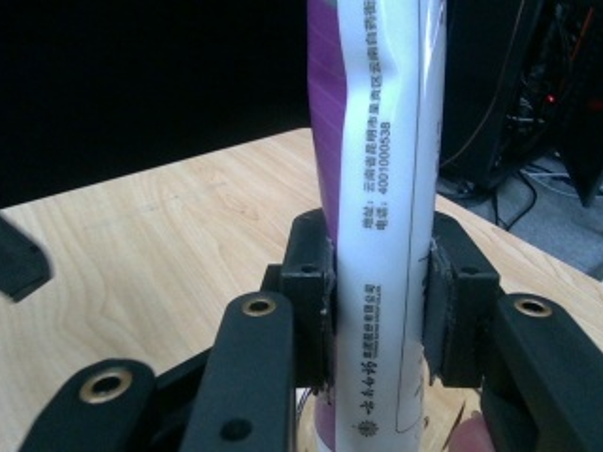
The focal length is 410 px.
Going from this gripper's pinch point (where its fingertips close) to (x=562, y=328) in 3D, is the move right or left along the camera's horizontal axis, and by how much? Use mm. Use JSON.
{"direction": "right", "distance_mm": 23}

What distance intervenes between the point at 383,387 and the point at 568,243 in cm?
160.6

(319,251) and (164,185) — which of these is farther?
(164,185)

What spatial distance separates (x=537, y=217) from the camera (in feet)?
4.972

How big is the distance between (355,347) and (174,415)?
0.037 m

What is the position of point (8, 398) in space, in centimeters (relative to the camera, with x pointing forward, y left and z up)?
(26.3, 17.8, -10.6)

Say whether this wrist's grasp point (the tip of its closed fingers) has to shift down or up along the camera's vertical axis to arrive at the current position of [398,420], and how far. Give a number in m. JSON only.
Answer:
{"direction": "down", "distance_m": 0.036}

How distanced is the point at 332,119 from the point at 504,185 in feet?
6.042

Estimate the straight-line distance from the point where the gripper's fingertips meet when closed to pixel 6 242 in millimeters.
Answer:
127

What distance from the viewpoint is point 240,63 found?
1005 millimetres

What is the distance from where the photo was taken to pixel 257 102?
1.087 metres

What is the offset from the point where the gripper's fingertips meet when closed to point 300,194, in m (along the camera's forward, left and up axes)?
(0.349, 0.017, 0.041)

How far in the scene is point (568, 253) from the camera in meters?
1.346

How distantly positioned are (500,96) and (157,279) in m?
1.304

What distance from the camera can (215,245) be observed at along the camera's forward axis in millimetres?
385

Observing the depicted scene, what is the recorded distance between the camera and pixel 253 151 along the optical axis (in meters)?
0.545

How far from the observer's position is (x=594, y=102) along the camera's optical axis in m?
1.456

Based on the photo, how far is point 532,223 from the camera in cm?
148.5

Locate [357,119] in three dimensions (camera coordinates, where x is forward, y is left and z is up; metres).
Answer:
(0.075, -0.010, 0.020)

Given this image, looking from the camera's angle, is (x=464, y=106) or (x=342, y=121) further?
(x=464, y=106)

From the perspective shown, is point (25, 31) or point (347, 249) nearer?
point (347, 249)

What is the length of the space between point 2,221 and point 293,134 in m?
0.467

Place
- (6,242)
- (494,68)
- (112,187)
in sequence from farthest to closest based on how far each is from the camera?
(494,68) → (112,187) → (6,242)

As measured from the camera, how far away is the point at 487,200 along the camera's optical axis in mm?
1600

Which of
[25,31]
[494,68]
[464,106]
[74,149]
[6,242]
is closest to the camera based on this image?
[6,242]

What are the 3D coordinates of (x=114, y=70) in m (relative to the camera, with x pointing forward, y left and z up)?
(0.829, 0.366, 0.306)

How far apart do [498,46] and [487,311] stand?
4.607ft
